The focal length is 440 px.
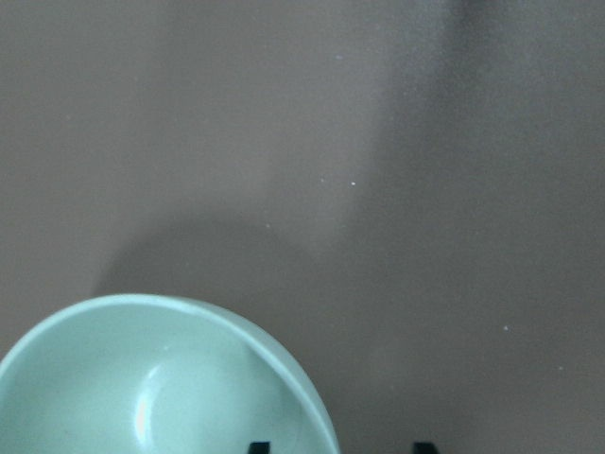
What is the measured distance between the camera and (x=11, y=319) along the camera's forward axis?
0.216 m

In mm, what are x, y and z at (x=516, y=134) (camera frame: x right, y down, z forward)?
(83, -35, 170)

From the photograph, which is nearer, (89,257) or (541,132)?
(541,132)

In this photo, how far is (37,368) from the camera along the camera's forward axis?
6.40 inches

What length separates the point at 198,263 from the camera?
7.73 inches

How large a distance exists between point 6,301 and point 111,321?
3.66 inches

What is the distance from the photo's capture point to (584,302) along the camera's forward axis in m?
0.166

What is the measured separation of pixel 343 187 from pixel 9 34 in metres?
0.183

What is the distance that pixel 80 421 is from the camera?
183mm

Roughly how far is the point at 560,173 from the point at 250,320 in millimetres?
138

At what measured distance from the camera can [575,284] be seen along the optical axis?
0.546 feet

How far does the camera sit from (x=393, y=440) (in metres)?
0.180

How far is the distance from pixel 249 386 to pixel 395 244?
0.288 feet

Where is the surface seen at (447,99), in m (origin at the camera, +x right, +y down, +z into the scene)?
(0.058, -0.050, 0.175)

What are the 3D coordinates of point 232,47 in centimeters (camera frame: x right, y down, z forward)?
(-3.2, -7.8, 19.2)

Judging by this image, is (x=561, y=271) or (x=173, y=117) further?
(x=173, y=117)

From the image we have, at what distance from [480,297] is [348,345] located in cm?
5.7

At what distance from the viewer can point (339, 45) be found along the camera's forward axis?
0.600 ft

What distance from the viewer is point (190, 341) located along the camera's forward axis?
0.188m

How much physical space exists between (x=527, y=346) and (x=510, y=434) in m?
0.036
